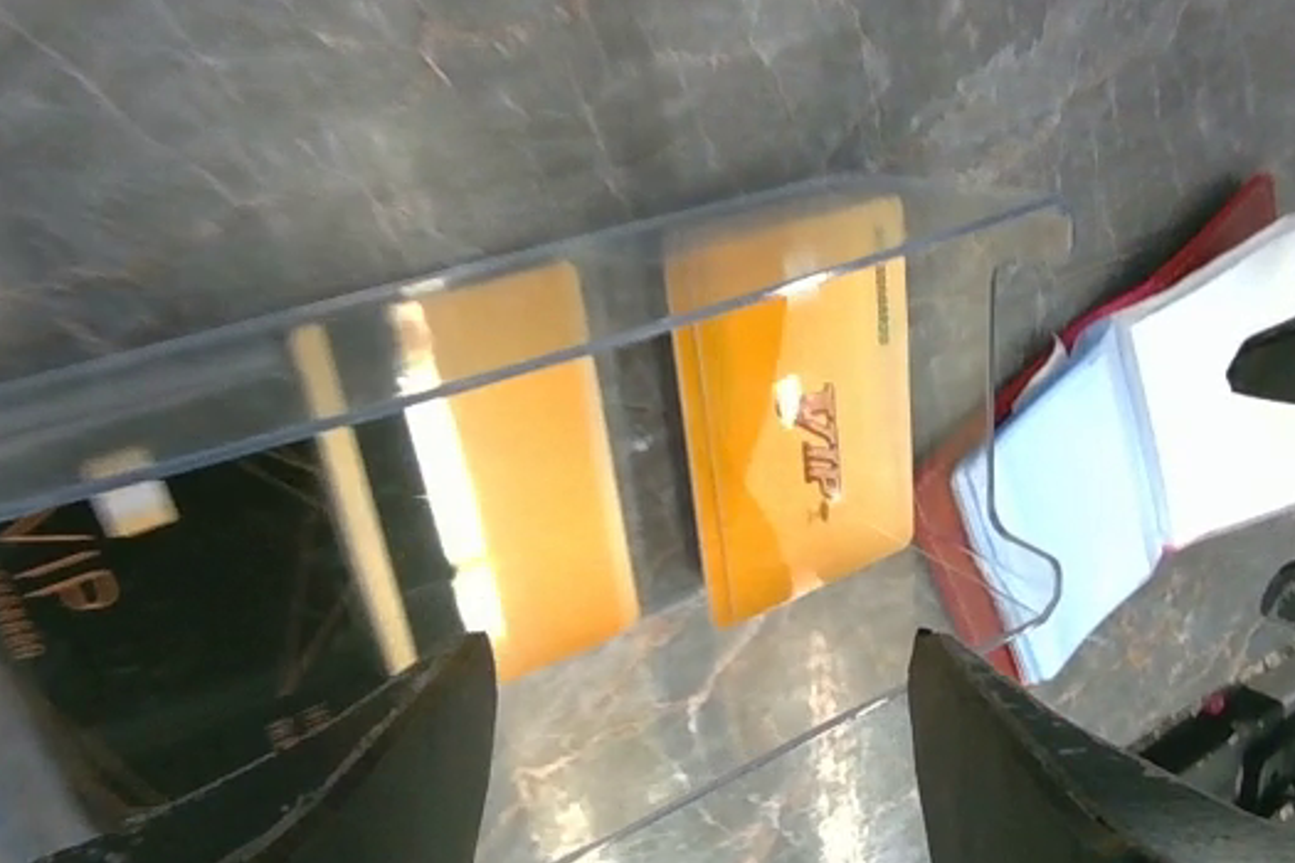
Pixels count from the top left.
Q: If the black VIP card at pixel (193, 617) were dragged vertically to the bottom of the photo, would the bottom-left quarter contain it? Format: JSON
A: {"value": "yes"}
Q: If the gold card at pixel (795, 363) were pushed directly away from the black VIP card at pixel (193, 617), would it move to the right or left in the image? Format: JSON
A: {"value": "right"}
